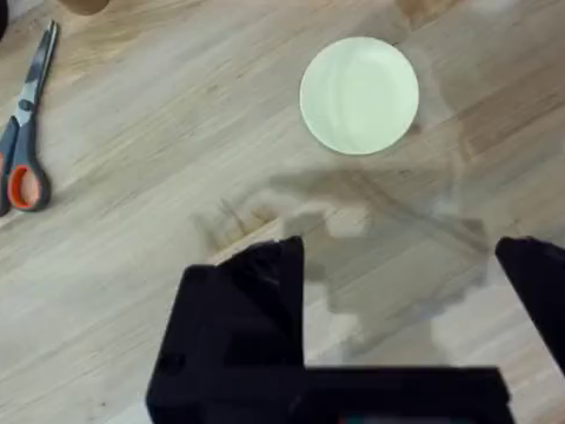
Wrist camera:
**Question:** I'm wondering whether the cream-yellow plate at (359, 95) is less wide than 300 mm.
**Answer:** Yes

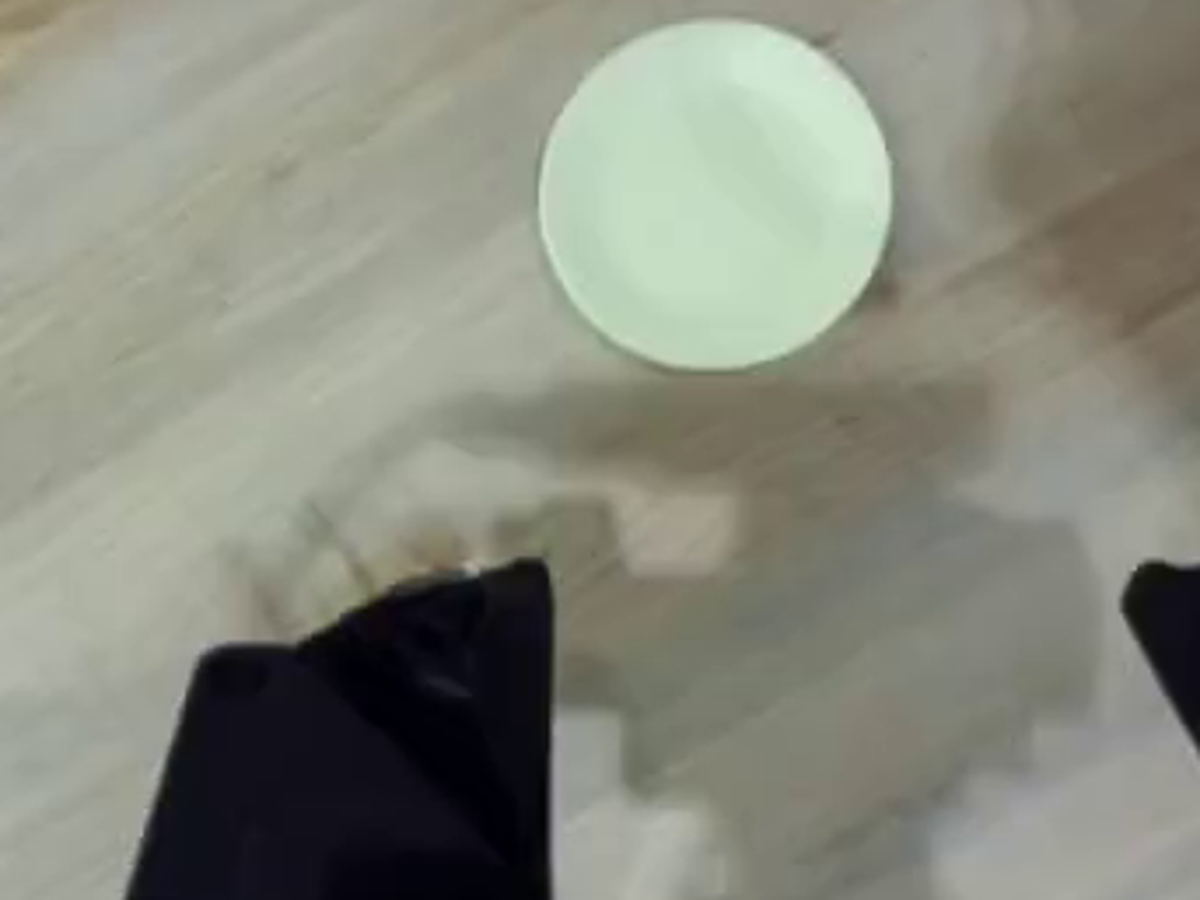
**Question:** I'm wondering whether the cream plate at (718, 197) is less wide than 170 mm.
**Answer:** Yes

